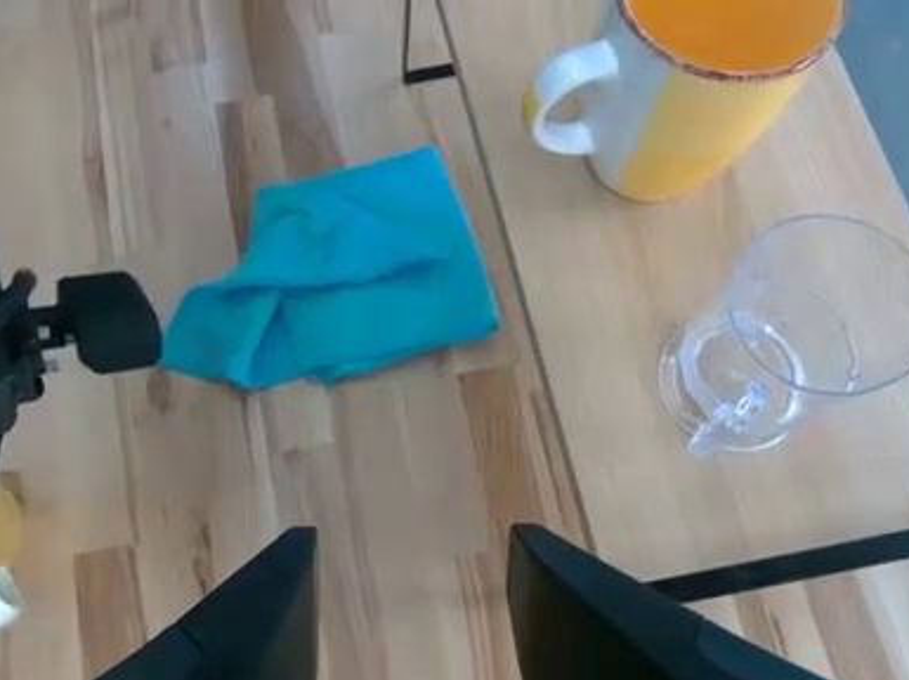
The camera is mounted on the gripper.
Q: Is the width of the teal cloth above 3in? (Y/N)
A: Y.
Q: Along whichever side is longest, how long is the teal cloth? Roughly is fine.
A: 8in.
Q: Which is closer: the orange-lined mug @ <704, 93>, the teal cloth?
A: The orange-lined mug.
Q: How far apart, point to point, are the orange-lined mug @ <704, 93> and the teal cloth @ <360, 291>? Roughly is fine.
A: 10in.
